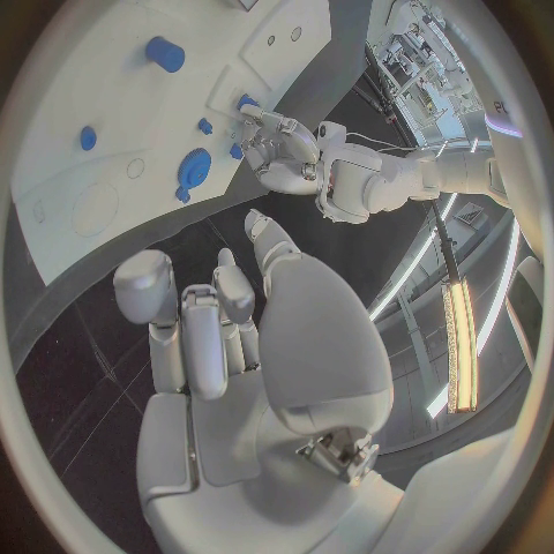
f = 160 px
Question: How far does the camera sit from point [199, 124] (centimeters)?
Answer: 16.1

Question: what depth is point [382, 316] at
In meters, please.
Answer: 2.541

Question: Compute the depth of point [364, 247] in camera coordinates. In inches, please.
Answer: 40.9

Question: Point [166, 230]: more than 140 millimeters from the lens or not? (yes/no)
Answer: yes

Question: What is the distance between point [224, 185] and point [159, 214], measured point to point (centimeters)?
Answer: 18.4

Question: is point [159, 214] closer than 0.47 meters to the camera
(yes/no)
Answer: yes

